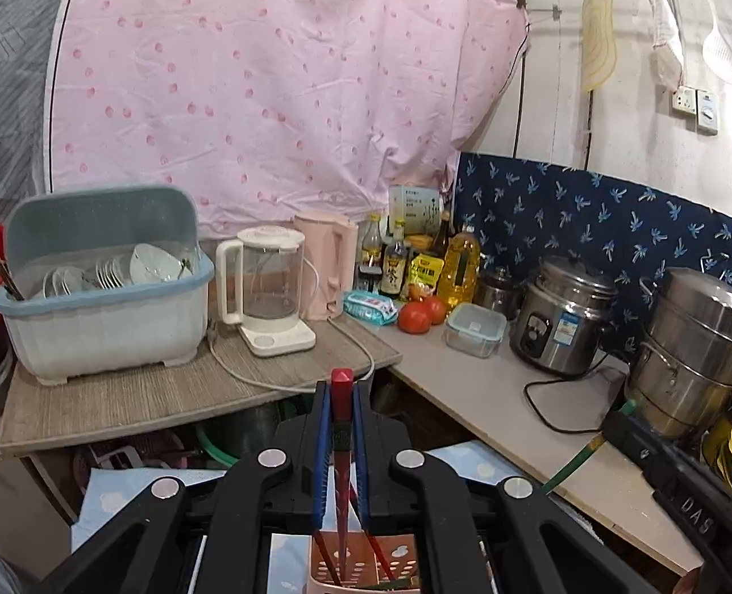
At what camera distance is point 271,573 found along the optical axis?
0.314m

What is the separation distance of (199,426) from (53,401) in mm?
377

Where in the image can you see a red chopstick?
[341,476]

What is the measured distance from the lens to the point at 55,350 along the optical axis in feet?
1.282

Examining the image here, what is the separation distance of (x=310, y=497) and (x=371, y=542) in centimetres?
26.9

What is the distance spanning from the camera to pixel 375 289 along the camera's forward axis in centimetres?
105.3

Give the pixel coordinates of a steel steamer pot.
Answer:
(693, 351)

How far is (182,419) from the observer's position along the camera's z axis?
468 mm

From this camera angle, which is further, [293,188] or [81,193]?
[293,188]

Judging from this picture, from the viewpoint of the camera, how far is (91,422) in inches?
15.26

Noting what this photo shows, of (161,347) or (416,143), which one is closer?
(161,347)

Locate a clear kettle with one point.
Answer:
(267, 300)

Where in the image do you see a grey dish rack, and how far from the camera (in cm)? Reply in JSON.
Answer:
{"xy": [108, 294], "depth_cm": 41.9}

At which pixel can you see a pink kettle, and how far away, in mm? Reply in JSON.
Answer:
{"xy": [327, 266], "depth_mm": 784}

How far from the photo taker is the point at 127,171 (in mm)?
583

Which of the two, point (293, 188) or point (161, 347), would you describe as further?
point (293, 188)

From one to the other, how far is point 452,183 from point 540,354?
0.761 meters

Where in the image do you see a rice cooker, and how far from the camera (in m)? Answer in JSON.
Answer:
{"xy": [562, 322], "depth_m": 0.730}

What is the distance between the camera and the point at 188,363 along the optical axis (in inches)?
23.08

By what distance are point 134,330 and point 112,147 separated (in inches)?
15.93

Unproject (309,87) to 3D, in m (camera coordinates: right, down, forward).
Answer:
(-0.135, -0.535, 0.769)

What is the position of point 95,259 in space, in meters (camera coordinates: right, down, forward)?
(-0.567, -0.081, 0.575)

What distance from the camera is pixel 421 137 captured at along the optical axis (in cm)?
106.6
